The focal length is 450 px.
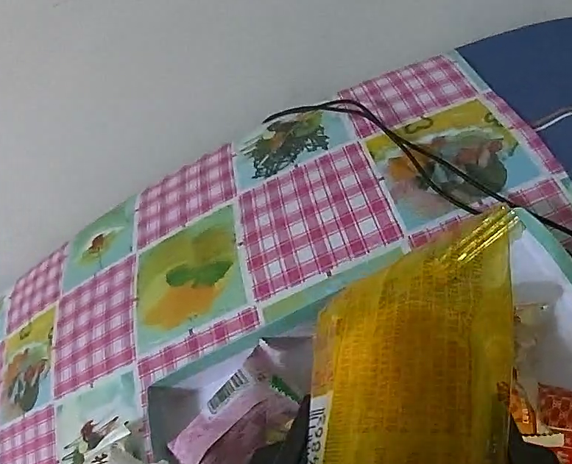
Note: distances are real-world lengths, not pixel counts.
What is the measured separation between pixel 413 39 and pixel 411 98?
9.0cm

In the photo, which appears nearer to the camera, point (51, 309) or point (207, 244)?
point (207, 244)

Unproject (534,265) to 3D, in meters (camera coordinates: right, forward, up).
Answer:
(0.157, 0.256, -0.019)

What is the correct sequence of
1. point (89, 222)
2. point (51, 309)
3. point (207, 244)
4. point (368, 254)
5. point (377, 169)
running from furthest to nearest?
1. point (89, 222)
2. point (51, 309)
3. point (207, 244)
4. point (377, 169)
5. point (368, 254)

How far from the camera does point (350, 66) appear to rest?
1.498 feet

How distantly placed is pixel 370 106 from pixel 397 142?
0.239 feet

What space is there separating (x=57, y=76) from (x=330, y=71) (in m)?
0.29

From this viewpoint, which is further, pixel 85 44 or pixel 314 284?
pixel 85 44

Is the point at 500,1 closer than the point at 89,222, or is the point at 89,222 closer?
the point at 500,1

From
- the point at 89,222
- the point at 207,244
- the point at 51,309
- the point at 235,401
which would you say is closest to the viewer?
the point at 235,401

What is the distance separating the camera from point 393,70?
0.45 meters

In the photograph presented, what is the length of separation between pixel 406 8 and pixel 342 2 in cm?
6.8

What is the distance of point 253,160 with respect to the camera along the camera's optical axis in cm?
44.4

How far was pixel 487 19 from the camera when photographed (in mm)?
429

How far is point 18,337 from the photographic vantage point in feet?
1.56

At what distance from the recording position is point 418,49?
449 millimetres

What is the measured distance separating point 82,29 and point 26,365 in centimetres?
35.3

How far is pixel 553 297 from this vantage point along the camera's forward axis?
0.24 metres

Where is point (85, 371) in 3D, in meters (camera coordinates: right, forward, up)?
(-0.196, 0.386, -0.122)

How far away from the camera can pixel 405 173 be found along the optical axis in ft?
1.14

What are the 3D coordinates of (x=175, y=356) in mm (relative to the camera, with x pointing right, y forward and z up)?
(-92, 348, -96)

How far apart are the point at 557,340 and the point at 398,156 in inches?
7.89

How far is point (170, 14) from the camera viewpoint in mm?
401
